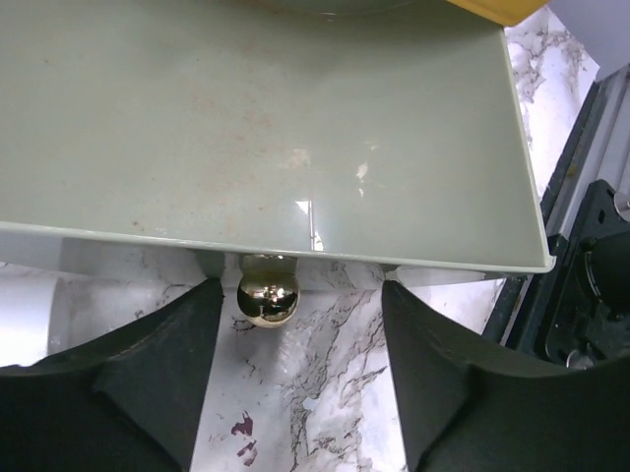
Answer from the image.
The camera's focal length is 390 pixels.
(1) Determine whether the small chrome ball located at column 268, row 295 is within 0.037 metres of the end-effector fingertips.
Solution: Yes
